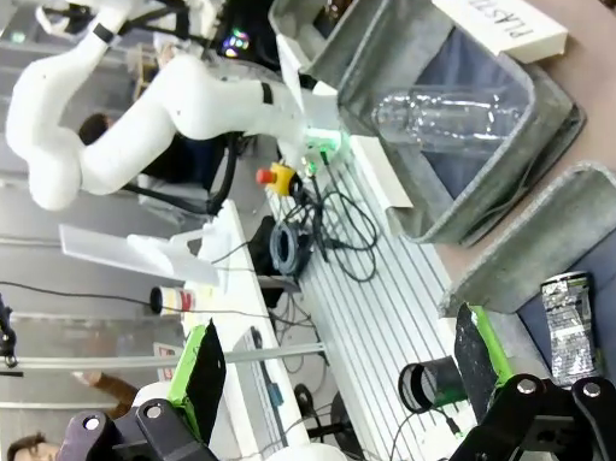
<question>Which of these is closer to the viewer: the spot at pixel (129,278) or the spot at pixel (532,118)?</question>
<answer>the spot at pixel (532,118)</answer>
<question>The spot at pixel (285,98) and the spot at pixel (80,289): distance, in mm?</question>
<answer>2688 millimeters</answer>
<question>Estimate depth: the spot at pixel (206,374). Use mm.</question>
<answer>129 millimeters</answer>
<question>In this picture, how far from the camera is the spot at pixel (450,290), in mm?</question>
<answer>415 millimeters</answer>
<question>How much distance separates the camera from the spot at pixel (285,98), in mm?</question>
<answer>942 millimeters</answer>
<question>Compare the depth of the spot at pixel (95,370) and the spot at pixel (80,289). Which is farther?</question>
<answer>the spot at pixel (80,289)</answer>
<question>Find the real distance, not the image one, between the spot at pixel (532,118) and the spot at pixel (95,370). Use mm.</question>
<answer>789 millimeters</answer>
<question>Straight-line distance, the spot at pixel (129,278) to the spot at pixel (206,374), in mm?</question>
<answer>3387 millimeters</answer>
